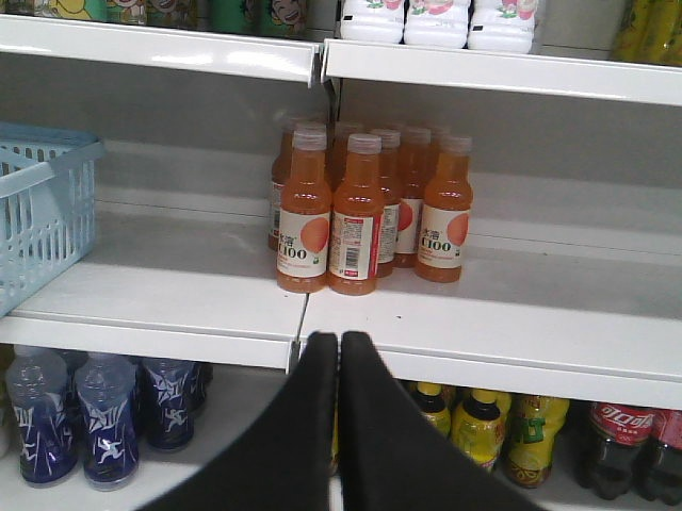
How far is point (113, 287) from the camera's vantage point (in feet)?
2.09

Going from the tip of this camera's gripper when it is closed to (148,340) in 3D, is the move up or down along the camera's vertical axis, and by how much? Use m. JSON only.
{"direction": "down", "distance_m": 0.077}

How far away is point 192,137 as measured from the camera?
84.7 cm

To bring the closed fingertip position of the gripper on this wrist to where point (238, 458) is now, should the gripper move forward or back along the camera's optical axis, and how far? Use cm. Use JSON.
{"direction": "back", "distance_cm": 5.1}

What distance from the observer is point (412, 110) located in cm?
81.9

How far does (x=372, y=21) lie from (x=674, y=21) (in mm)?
364

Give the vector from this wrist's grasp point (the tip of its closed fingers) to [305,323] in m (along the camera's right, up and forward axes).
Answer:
(-0.037, -0.065, 0.476)

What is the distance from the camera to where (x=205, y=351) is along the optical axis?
0.57m

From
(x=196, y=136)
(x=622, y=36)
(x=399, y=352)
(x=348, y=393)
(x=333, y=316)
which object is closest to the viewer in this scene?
(x=348, y=393)

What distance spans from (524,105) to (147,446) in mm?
765

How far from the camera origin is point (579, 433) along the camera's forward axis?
840 millimetres

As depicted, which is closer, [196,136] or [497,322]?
[497,322]

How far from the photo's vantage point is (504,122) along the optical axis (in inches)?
31.93

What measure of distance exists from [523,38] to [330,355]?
506 mm

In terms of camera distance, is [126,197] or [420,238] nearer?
[420,238]

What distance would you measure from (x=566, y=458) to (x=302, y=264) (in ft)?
1.80

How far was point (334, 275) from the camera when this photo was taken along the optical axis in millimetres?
667

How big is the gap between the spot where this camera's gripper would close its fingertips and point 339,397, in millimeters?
22

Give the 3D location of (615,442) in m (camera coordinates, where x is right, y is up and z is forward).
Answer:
(0.388, -0.284, 0.742)

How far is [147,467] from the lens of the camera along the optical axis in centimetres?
76.6

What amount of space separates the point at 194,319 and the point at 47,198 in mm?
211

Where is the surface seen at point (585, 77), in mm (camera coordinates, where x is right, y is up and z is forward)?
(206, 136, 442)

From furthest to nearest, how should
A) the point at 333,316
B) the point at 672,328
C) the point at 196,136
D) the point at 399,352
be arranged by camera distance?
the point at 196,136, the point at 672,328, the point at 333,316, the point at 399,352

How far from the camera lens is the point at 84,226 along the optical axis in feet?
2.25

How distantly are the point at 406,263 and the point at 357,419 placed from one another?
0.69 metres

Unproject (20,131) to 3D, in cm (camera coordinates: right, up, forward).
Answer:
(-41.5, 14.2, 69.6)

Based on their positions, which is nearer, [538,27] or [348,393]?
[348,393]
